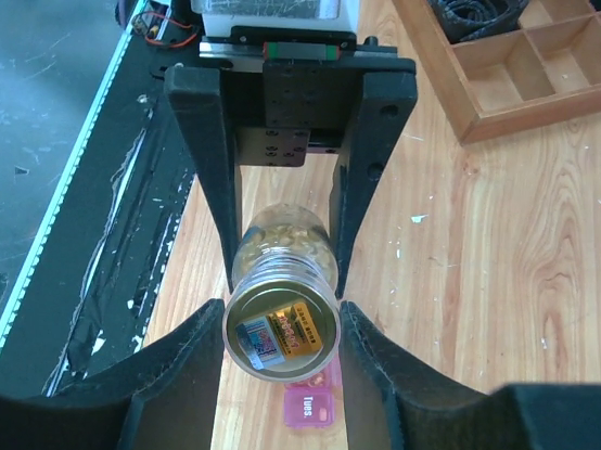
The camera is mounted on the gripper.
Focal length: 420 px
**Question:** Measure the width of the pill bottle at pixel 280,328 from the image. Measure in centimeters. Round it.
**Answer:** Best guess: 4 centimetres.

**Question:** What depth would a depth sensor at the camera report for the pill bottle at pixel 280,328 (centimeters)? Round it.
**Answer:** 14 centimetres from the camera.

